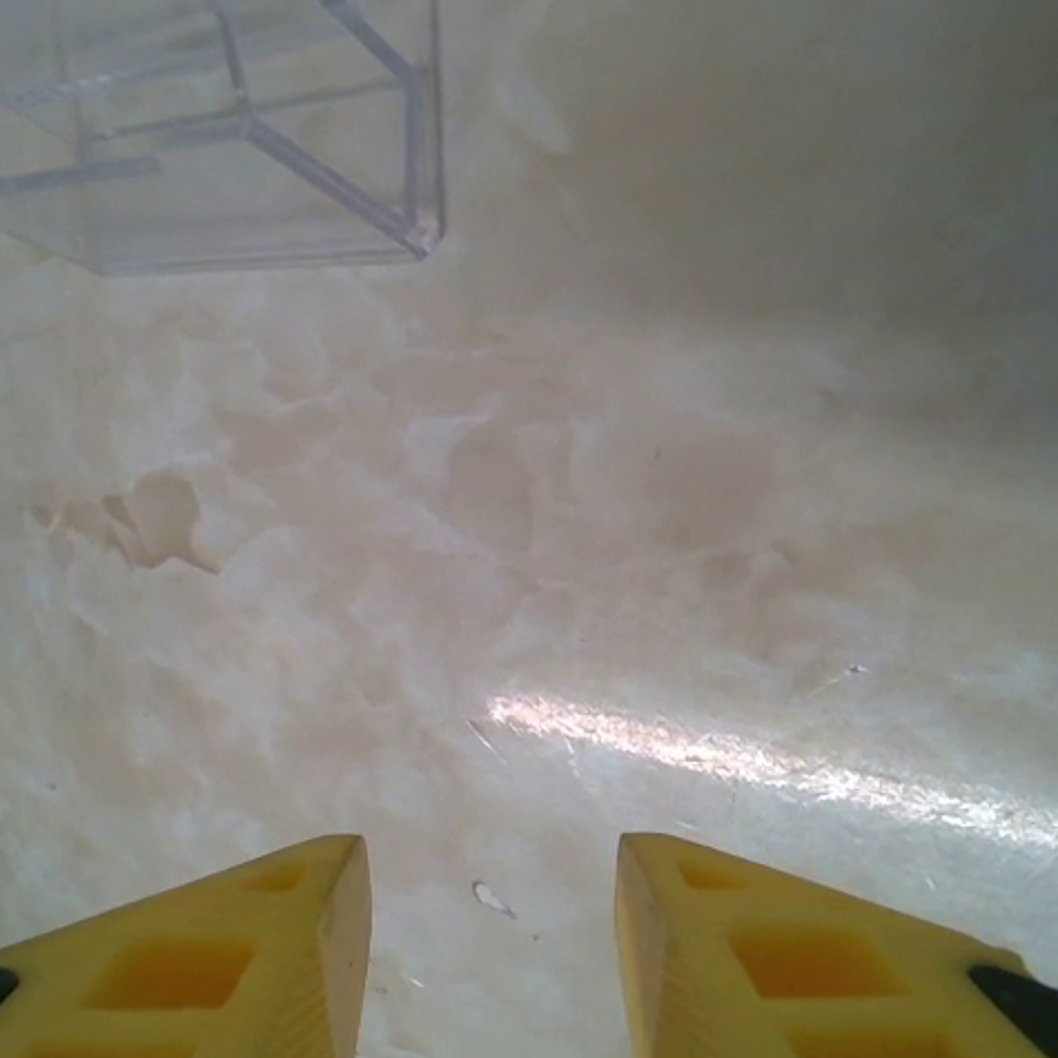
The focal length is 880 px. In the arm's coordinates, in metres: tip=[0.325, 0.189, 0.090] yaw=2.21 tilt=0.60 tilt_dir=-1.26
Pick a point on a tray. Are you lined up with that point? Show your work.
Tray: pixel (179, 134)
Going straight down, the gripper lands at: (729, 643)
Gap right in the picture ~ -0.129 m
Gap up in the picture ~ 0.096 m
Picture right, in the arm's axes = (cos(yaw), sin(yaw)) = (cos(2.21), sin(2.21)) = (-0.597, 0.803)
Picture up, in the arm's axes = (-sin(yaw), cos(yaw)) = (-0.803, -0.597)
Move = gap right * picture right + gap up * picture up = -0.129 * (-0.597, 0.803) + 0.096 * (-0.803, -0.597) = (0.000, -0.161) m
Target = tip + move = (0.325, 0.189) + (0.000, -0.161) = (0.325, 0.028) m
Distance to move = sqrt(0.000**2 + (-0.161)**2) = 0.161 m
Lined up (within 0.02 m)? 0.161 >= 0.02, so no
